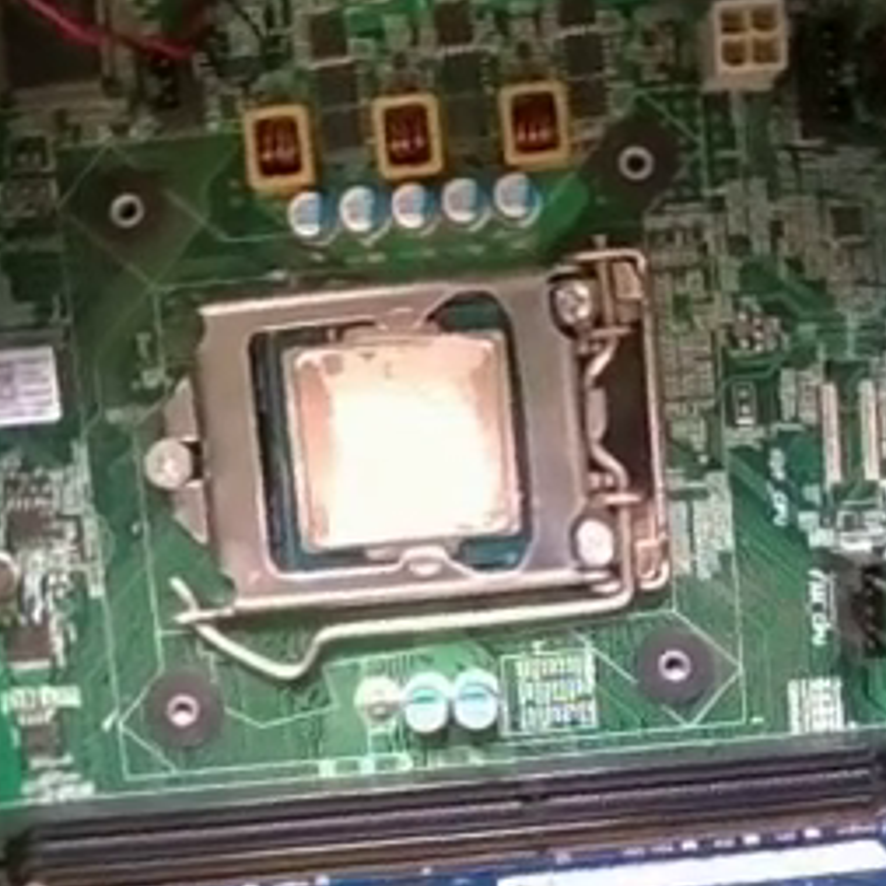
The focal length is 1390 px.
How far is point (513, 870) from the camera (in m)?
0.198
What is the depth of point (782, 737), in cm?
21.1
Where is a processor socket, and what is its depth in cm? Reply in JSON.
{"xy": [414, 460], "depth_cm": 20.2}
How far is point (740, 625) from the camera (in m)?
0.210
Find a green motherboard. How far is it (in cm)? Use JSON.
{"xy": [295, 253], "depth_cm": 20.3}
